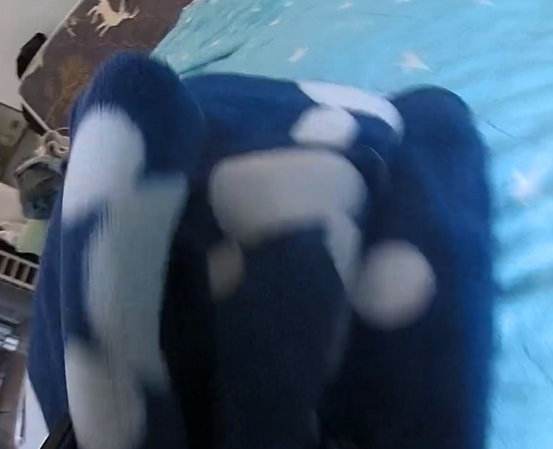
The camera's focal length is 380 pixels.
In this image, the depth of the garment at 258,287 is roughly 0.114m.
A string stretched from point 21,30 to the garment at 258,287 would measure 1.836m.
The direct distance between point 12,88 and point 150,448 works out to 2.138m.
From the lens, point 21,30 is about 1.271m away.
